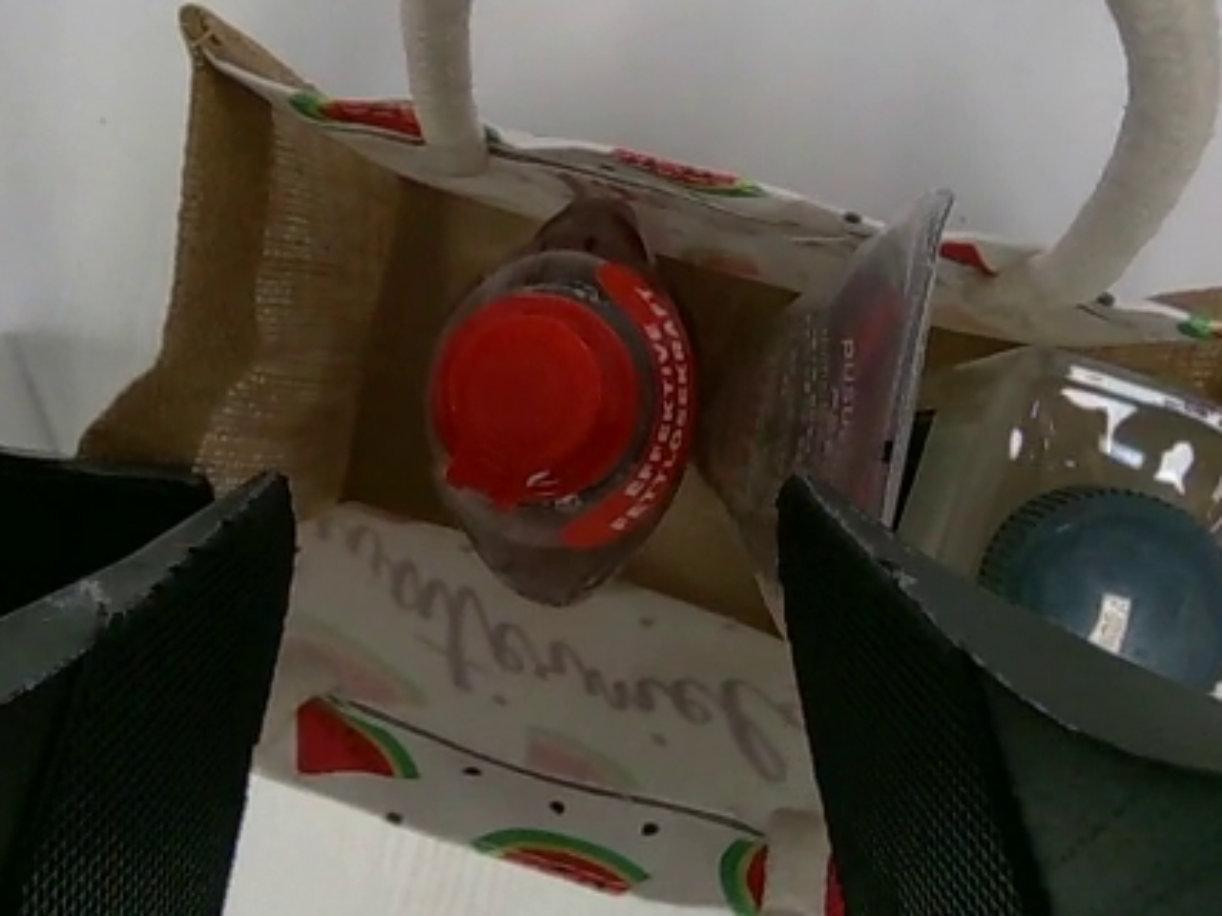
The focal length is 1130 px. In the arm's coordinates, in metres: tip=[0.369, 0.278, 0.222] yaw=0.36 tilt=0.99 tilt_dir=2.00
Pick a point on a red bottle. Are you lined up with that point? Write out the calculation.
Red bottle: pixel (533, 399)
Where the gripper would land if lowered straight down: (529, 488)
Gap right in the picture: about 0.001 m
Gap up in the picture: about 0.011 m
Picture right, in the arm's axes = (cos(yaw), sin(yaw)) = (cos(0.36), sin(0.36)) = (0.936, 0.352)
Picture up, in the arm's axes = (-sin(yaw), cos(yaw)) = (-0.352, 0.936)
Move = gap right * picture right + gap up * picture up = 0.001 * (0.936, 0.352) + 0.011 * (-0.352, 0.936) = (-0.003, 0.011) m
Target = tip + move = (0.369, 0.278) + (-0.003, 0.011) = (0.366, 0.289) m
Length of the move = sqrt((-0.003)^2 + 0.011^2) = 0.011 m
Lined up (within 0.02 m)? 0.011 < 0.02, so yes
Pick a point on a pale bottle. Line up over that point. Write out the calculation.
Pale bottle: pixel (1117, 573)
Where the gripper would land if lowered straight down: (529, 488)
Gap right in the picture: about 0.083 m
Gap up in the picture: about -0.012 m
Picture right, in the arm's axes = (cos(yaw), sin(yaw)) = (cos(0.36), sin(0.36)) = (0.936, 0.352)
Picture up, in the arm's axes = (-sin(yaw), cos(yaw)) = (-0.352, 0.936)
Move = gap right * picture right + gap up * picture up = 0.083 * (0.936, 0.352) + (-0.012) * (-0.352, 0.936) = (0.082, 0.018) m
Target = tip + move = (0.369, 0.278) + (0.082, 0.018) = (0.451, 0.296) m
Length of the move = sqrt(0.082^2 + 0.018^2) = 0.084 m
Lined up before the move (within 0.02 m)? 0.084 >= 0.02, so no
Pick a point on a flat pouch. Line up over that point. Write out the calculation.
Flat pouch: pixel (859, 370)
Where the gripper would land if lowered straight down: (529, 488)
Gap right in the picture: about 0.047 m
Gap up in the picture: about 0.017 m
Picture right, in the arm's axes = (cos(yaw), sin(yaw)) = (cos(0.36), sin(0.36)) = (0.936, 0.352)
Picture up, in the arm's axes = (-sin(yaw), cos(yaw)) = (-0.352, 0.936)
Move = gap right * picture right + gap up * picture up = 0.047 * (0.936, 0.352) + 0.017 * (-0.352, 0.936) = (0.038, 0.032) m
Target = tip + move = (0.369, 0.278) + (0.038, 0.032) = (0.407, 0.310) m
Length of the move = sqrt(0.038^2 + 0.032^2) = 0.050 m
Lined up before the move (within 0.02 m)? 0.050 >= 0.02, so no
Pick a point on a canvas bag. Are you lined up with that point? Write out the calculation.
Canvas bag: pixel (313, 270)
Where the gripper would land if lowered straight down: (529, 488)
Gap right in the picture: about -0.062 m
Gap up in the picture: about 0.048 m
Picture right, in the arm's axes = (cos(yaw), sin(yaw)) = (cos(0.36), sin(0.36)) = (0.936, 0.352)
Picture up, in the arm's axes = (-sin(yaw), cos(yaw)) = (-0.352, 0.936)
Move = gap right * picture right + gap up * picture up = -0.062 * (0.936, 0.352) + 0.048 * (-0.352, 0.936) = (-0.075, 0.023) m
Target = tip + move = (0.369, 0.278) + (-0.075, 0.023) = (0.294, 0.301) m
Length of the move = sqrt((-0.075)^2 + 0.023^2) = 0.078 m
Lined up (within 0.02 m)? 0.078 >= 0.02, so no
